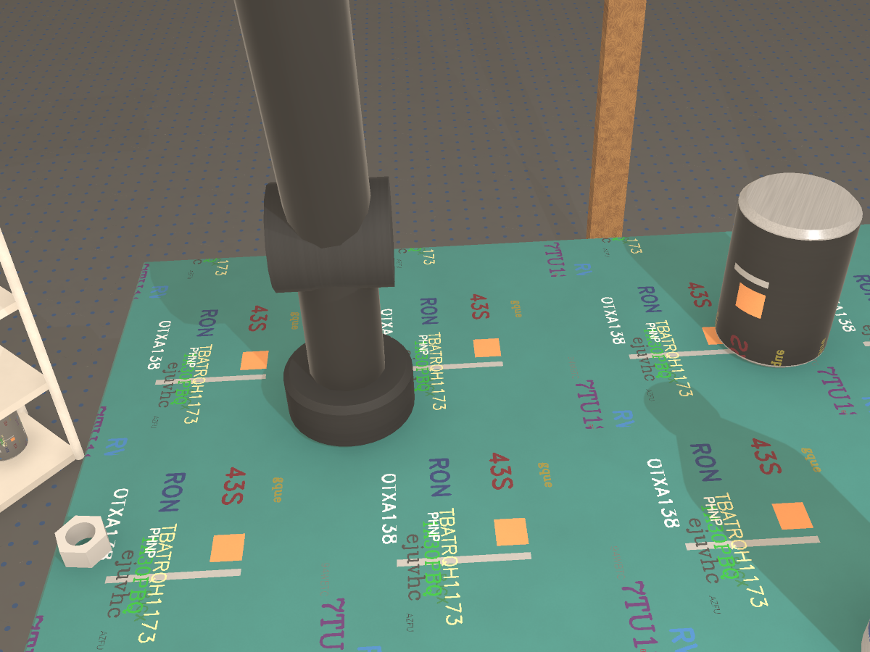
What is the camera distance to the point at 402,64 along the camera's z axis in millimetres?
2865

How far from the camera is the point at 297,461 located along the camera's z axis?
24.11 inches

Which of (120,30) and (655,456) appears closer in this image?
(655,456)

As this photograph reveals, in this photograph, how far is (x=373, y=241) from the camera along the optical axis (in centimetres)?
53.5

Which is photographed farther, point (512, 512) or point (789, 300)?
point (789, 300)

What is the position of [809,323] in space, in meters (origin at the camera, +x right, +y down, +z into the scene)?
(0.239, -0.002, 0.636)

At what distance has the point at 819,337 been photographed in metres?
0.65

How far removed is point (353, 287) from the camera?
56.2 centimetres

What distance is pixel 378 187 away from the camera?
1.784ft

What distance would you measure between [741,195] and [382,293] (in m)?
0.26

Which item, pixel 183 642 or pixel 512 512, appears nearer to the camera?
pixel 183 642

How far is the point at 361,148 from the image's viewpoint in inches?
19.46

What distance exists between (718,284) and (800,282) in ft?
0.40

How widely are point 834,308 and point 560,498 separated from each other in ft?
0.73

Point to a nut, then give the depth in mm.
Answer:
[78, 533], 567 mm

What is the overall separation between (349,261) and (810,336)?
12.20 inches

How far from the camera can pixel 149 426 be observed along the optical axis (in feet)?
2.10

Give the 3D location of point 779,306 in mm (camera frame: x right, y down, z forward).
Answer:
(217, -13, 628)
